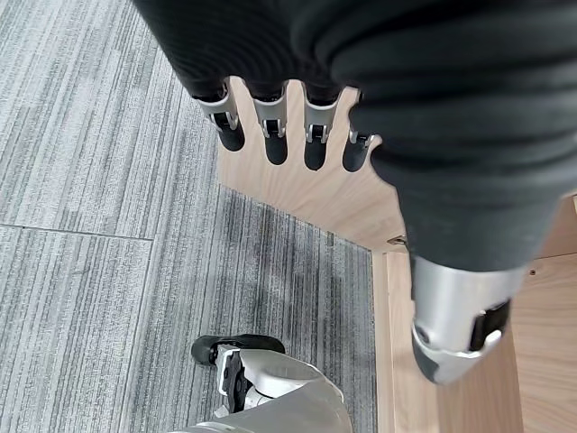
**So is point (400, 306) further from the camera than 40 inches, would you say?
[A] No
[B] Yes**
A

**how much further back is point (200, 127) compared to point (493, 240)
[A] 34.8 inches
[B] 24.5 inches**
B

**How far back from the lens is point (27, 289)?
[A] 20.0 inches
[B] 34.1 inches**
A

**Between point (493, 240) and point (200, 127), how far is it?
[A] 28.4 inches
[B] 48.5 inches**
A

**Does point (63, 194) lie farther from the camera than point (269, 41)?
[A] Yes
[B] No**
A

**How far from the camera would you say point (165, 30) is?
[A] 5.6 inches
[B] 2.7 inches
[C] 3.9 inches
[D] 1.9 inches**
B

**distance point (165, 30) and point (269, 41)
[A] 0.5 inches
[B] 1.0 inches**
B

